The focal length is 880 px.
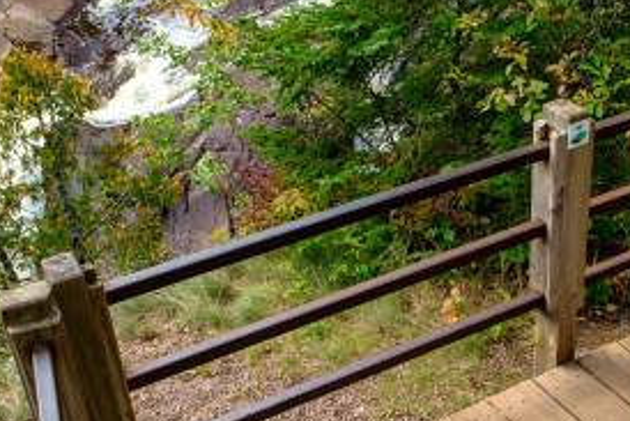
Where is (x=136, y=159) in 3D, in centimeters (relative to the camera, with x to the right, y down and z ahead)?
(-264, -72, 1362)

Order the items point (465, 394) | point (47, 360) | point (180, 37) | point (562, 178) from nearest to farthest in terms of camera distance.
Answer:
point (47, 360) < point (562, 178) < point (465, 394) < point (180, 37)

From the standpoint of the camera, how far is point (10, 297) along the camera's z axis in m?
2.64

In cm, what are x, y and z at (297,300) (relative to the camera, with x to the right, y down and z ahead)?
(-14, 78, 755)

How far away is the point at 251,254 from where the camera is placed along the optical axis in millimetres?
3576

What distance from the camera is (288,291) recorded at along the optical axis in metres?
7.76

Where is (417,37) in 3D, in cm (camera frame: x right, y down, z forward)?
(82, -134, 712)

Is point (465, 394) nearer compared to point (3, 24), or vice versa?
point (465, 394)

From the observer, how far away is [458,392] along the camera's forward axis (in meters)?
5.54

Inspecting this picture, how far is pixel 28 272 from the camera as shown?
484 inches

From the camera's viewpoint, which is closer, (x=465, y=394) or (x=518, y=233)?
(x=518, y=233)

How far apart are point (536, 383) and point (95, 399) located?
2.15 metres

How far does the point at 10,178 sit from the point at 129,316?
12.3 feet

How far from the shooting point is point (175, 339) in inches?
303

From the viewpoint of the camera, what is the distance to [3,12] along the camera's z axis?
1859 centimetres

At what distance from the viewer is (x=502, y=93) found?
565 cm

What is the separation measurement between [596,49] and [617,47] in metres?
0.54

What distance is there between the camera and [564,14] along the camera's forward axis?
6051 millimetres

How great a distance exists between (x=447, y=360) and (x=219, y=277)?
10.4 ft

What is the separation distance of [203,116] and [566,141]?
6049mm

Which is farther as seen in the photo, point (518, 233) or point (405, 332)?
point (405, 332)

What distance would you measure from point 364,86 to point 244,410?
12.5 feet

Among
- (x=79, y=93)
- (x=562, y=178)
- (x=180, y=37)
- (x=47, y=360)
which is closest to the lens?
(x=47, y=360)
